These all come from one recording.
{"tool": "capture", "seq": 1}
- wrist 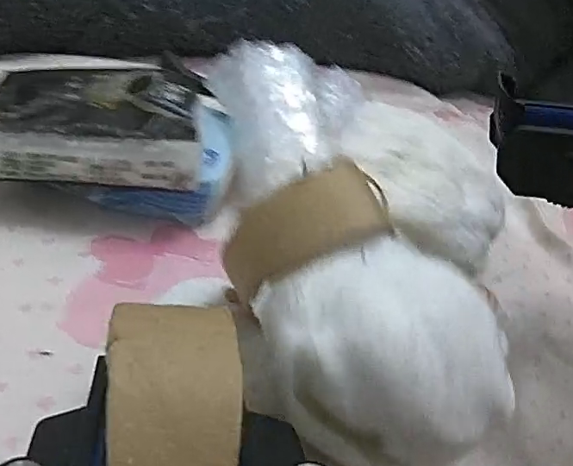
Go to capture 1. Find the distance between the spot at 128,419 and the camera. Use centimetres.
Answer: 7.8 centimeters
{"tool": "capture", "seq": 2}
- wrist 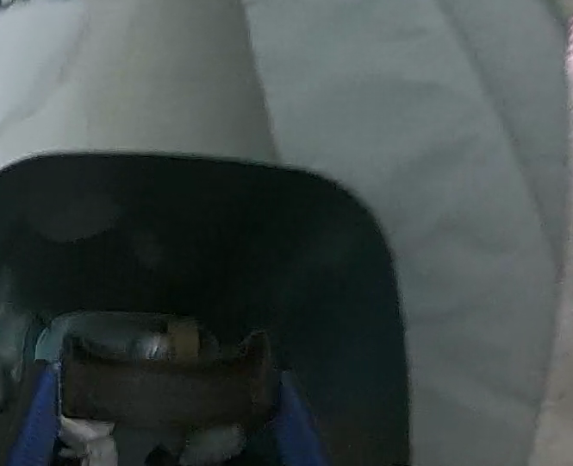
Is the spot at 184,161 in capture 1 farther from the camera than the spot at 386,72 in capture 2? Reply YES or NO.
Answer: NO
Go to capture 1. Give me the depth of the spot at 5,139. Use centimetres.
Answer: 13.8 centimeters
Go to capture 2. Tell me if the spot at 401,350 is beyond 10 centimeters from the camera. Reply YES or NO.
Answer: YES
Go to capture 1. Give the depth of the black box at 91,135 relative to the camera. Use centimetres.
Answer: 14.6 centimeters
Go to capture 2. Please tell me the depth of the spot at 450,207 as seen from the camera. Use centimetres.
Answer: 23.6 centimeters
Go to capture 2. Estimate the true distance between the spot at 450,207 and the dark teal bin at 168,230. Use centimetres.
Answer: 17.0 centimeters
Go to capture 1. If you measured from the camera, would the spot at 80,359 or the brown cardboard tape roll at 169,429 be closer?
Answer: The brown cardboard tape roll at 169,429
